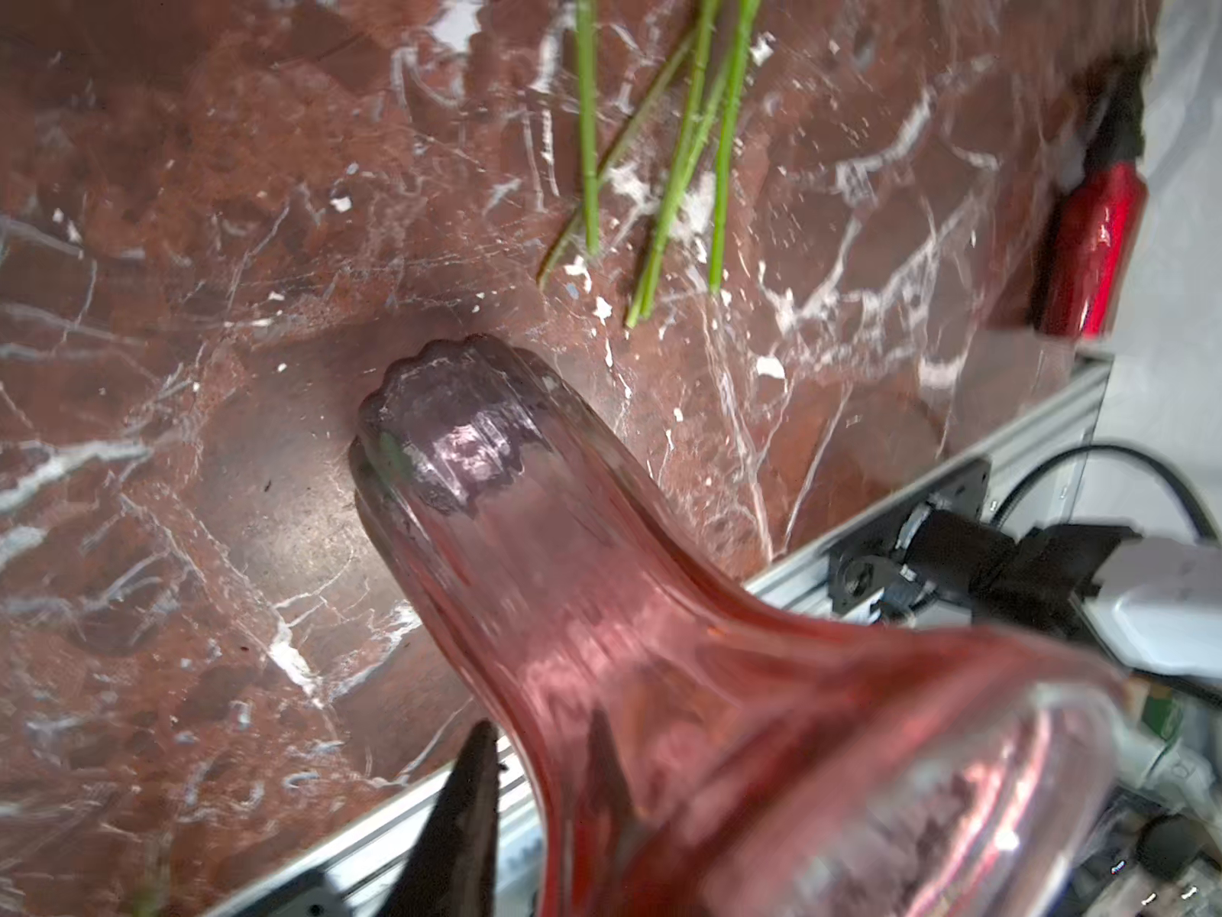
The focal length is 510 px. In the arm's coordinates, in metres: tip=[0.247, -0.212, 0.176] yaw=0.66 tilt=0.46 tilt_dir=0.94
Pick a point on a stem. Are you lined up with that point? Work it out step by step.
Stem: pixel (724, 192)
Spot straight below the gripper: (382, 456)
Gap right in the image ≈ 0.181 m
Gap up in the image ≈ 0.110 m
Image right, in the arm's axes = (cos(yaw), sin(yaw)) = (cos(0.66), sin(0.66)) = (0.790, 0.613)
Image up, in the arm's axes = (-sin(yaw), cos(yaw)) = (-0.613, 0.790)
Move = gap right × image right + gap up × image up = 0.181 × (0.790, 0.613) + 0.110 × (-0.613, 0.790) = (0.076, 0.198) m
New position = tip + move = (0.247, -0.212) + (0.076, 0.198) = (0.323, -0.014) m
Distance to move = √(0.076² + 0.198²) = 0.212 m
Lined up (within 0.02 m)? 0.212 ≥ 0.02, so no
